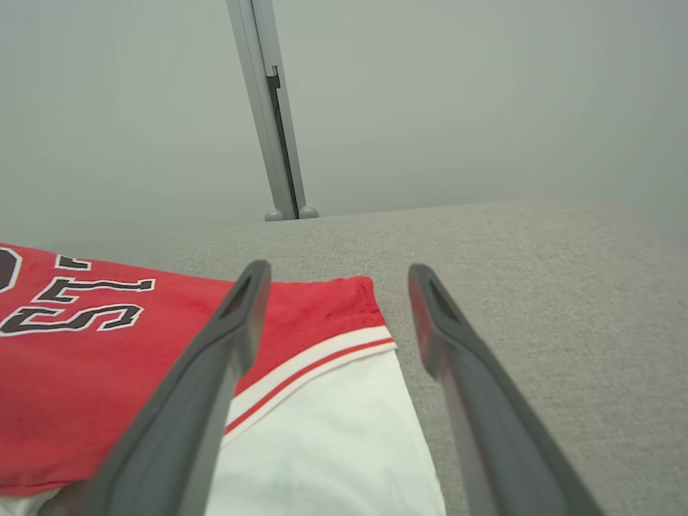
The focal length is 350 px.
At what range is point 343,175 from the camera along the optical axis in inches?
26.08

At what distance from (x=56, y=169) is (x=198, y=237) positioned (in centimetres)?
50.5

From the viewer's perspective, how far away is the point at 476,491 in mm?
61

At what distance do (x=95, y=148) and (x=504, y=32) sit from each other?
0.729 meters

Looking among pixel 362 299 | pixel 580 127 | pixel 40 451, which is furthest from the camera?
pixel 580 127

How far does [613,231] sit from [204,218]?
0.663 meters

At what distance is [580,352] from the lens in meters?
0.209

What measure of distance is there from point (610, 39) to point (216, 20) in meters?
0.602

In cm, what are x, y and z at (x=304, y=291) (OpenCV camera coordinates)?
(-2.9, 2.4, 25.8)

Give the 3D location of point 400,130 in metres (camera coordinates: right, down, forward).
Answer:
(0.100, -0.223, 0.611)

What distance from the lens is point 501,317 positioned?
23.9 centimetres

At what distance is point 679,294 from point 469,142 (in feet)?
1.430

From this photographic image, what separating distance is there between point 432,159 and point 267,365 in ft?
1.743

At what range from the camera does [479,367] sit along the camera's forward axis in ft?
0.243

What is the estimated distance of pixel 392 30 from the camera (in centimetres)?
52.8

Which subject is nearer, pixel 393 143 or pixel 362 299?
pixel 362 299

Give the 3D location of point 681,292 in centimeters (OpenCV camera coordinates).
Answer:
(24.4, 2.5, 24.5)

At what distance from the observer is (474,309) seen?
247 mm

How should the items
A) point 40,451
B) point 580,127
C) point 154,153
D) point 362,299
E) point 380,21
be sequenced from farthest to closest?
1. point 154,153
2. point 580,127
3. point 380,21
4. point 362,299
5. point 40,451

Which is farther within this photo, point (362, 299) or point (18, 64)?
point (18, 64)

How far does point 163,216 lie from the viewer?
0.713 meters

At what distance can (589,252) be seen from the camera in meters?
0.295

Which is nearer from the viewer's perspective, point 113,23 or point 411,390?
point 411,390
